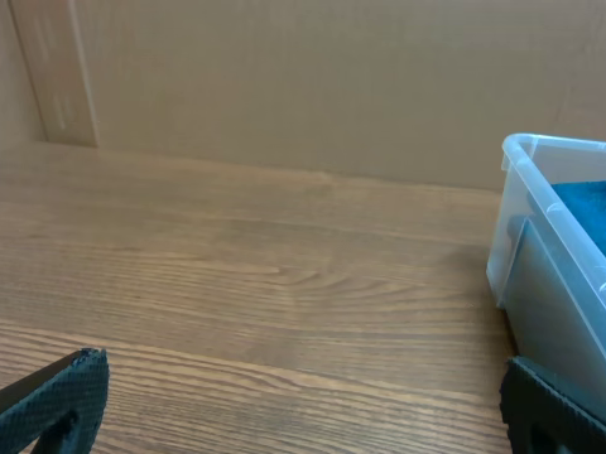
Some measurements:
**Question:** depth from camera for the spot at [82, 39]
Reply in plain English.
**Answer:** The estimated depth of the spot at [82, 39] from the camera is 59 cm.

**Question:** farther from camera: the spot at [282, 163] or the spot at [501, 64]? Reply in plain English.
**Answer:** Checking the spot at [282, 163] against the spot at [501, 64], the farther from the camera turns out to be the spot at [282, 163].

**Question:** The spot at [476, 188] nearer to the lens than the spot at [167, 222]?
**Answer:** no

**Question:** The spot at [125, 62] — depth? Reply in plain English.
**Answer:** The picture puts the spot at [125, 62] at a depth of 59 cm.

